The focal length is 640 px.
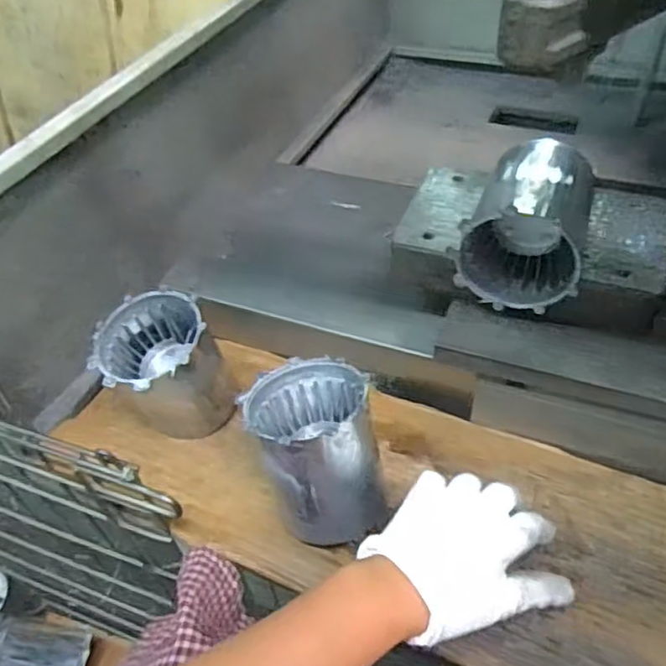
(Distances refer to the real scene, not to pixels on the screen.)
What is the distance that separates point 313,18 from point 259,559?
753 millimetres

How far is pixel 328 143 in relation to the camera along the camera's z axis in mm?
1046

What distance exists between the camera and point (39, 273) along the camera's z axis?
597mm

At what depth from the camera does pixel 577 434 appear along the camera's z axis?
541 millimetres

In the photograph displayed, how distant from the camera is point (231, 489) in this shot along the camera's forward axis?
54.5 cm

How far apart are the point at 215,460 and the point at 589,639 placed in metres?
0.328

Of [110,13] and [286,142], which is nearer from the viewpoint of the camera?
[286,142]

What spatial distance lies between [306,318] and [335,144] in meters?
0.496

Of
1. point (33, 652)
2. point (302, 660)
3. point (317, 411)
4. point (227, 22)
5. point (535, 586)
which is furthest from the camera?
point (33, 652)

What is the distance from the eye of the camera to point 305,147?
3.282ft

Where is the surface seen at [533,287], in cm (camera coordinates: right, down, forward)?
(16.6, -3.8, 52.7)

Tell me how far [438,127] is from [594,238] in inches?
24.60

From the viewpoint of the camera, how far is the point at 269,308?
0.652 m

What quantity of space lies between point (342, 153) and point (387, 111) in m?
0.180

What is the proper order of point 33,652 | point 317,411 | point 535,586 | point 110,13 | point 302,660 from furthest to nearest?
point 110,13
point 33,652
point 317,411
point 535,586
point 302,660

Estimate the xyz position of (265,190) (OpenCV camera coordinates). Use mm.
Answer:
(-81, -171, 766)

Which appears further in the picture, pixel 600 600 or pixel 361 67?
pixel 361 67

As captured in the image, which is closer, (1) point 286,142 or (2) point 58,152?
(2) point 58,152

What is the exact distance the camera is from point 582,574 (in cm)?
47.7

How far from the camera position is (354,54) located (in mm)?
1075

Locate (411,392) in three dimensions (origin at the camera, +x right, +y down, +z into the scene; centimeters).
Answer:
(7.8, 5.9, 63.2)

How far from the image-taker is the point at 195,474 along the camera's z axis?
55.7cm

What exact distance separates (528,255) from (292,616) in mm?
341
